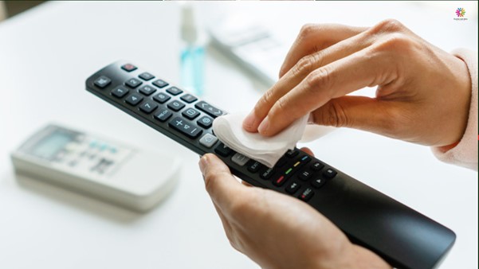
Give me the depth of the white air conditioner remote. 0.678 m.
Find the true width of the white air conditioner remote. 0.049 m.
What's the biggest dimension of the white air conditioner remote? 0.135 m.
